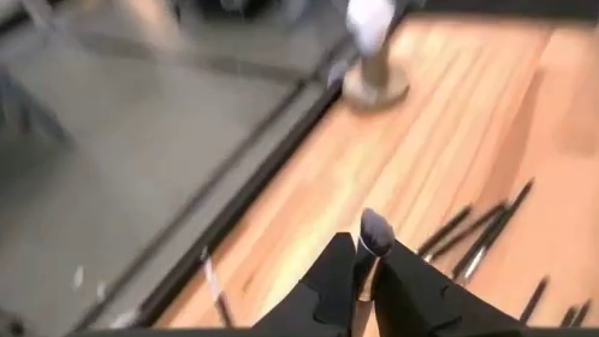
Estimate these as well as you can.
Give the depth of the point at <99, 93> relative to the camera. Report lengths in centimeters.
about 288.9 cm
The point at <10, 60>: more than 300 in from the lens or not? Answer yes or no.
no
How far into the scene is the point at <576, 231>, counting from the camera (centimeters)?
about 34.6 cm
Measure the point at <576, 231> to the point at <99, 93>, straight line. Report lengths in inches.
about 122.1 in
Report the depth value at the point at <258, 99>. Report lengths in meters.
about 2.279 m
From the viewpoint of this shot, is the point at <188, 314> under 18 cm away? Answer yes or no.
no
